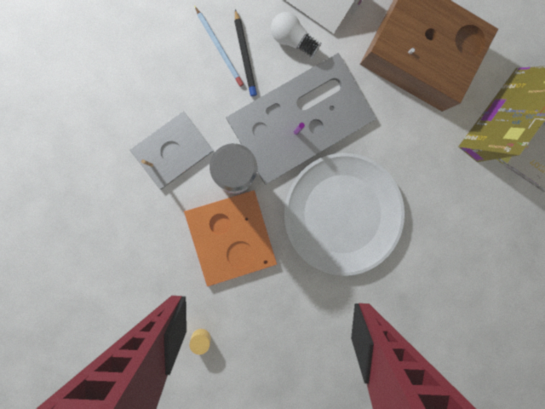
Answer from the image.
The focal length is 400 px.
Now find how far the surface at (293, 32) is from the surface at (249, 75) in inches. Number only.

3

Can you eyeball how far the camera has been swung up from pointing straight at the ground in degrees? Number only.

5

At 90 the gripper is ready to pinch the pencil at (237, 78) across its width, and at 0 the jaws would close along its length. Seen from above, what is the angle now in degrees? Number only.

57

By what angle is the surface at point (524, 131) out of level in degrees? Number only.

67

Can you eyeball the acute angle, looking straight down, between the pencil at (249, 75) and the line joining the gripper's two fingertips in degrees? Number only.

76

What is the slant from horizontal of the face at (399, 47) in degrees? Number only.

0

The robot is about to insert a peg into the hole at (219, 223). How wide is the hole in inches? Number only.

1

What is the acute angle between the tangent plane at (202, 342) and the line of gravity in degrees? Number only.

89

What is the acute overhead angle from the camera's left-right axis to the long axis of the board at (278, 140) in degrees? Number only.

31

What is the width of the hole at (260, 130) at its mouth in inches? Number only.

1

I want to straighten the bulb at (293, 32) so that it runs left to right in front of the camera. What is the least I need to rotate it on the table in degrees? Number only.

34

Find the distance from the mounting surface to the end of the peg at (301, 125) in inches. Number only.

2

